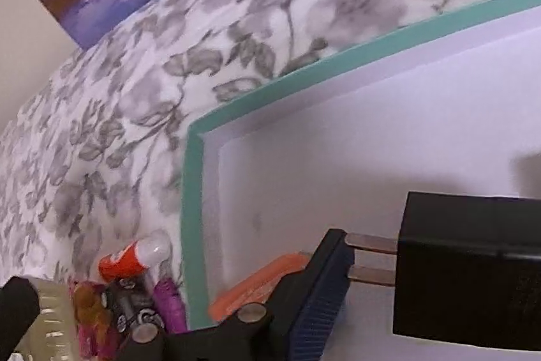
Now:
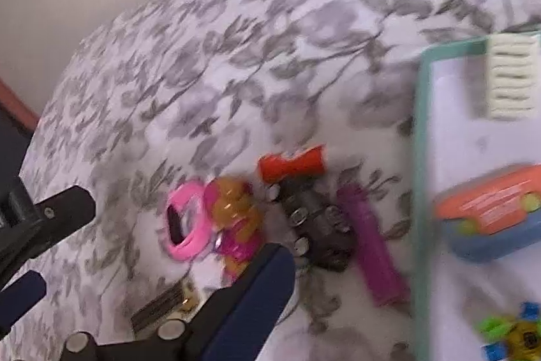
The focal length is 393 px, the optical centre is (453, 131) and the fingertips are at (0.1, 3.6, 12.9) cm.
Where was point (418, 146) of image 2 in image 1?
[186, 242]
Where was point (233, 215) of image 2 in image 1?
[91, 319]
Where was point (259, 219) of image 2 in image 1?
[108, 322]
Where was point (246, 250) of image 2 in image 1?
[107, 352]
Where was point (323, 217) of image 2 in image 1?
[136, 323]
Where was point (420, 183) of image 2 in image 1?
[190, 285]
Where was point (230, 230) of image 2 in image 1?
[93, 334]
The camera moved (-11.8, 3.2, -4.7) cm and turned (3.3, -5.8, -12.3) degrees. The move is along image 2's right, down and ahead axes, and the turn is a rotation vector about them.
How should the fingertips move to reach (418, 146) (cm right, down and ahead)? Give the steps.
Same point in image 1: (186, 242)
Lens distortion: too large to triangulate
Depth ~ 22.9 cm
Right of the camera = (x - centre x) * depth / focal length = (418 - 453) * 22.9 / 393 = -2.0 cm
Down from the camera = (y - centre y) * depth / focal length = (146 - 131) * 22.9 / 393 = 0.9 cm
From the fingertips = (right, down, depth) - fingertips = (-2.0, 0.9, 22.9) - (0.1, 3.6, 12.9) = (-2.1, -2.7, 10.0) cm
Would the fingertips close on that exact spot? no
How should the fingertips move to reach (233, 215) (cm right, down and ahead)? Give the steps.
Same point in image 1: (91, 319)
Lens distortion: too large to triangulate
Depth ~ 23.2 cm
Right of the camera ~ -14.9 cm
Down from the camera ~ 5.7 cm
From the fingertips = (right, down, depth) - fingertips = (-14.9, 5.7, 23.2) - (0.1, 3.6, 12.9) = (-15.0, 2.1, 10.3) cm
Would the fingertips close on that exact spot? no
